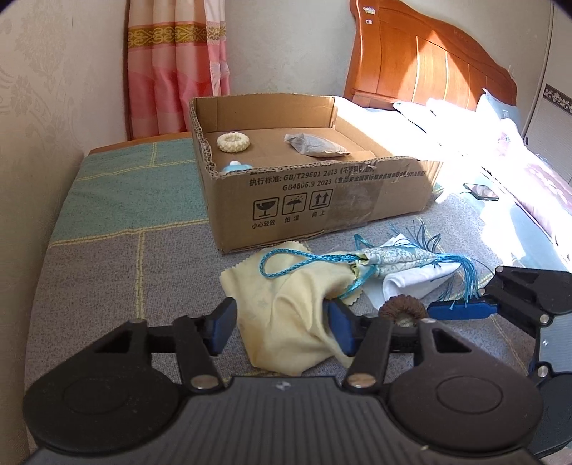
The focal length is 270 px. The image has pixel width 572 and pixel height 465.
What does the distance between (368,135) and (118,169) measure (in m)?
0.359

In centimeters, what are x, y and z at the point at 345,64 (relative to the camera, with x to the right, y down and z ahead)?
(31.0, -87.4, 109.4)

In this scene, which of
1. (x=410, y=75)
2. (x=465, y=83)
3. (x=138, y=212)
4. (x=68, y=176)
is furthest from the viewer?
(x=465, y=83)

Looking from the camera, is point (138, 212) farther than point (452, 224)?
No

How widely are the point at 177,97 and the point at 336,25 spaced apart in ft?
2.847

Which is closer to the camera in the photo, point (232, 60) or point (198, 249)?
point (198, 249)

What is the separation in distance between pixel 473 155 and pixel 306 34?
890 mm

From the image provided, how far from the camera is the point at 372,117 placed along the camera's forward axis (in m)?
0.346

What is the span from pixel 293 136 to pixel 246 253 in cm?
18.7

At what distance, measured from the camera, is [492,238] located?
0.931 feet

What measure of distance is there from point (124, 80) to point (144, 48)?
0.108 meters

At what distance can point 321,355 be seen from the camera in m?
0.155

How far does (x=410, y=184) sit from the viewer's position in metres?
0.249

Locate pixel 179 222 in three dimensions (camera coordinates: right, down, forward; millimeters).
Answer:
(-99, -17, 243)

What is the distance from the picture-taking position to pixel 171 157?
0.330 m

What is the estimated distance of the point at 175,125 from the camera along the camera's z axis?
2.228 feet

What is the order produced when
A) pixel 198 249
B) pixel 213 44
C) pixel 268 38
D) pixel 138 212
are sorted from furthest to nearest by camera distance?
pixel 268 38
pixel 213 44
pixel 138 212
pixel 198 249

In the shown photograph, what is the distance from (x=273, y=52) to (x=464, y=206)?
1.070 m

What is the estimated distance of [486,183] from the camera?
70.8 centimetres

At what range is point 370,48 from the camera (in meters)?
0.912

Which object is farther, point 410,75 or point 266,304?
point 410,75

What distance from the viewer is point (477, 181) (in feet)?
2.310

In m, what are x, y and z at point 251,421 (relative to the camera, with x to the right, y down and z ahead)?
(-0.006, 0.035, 0.043)
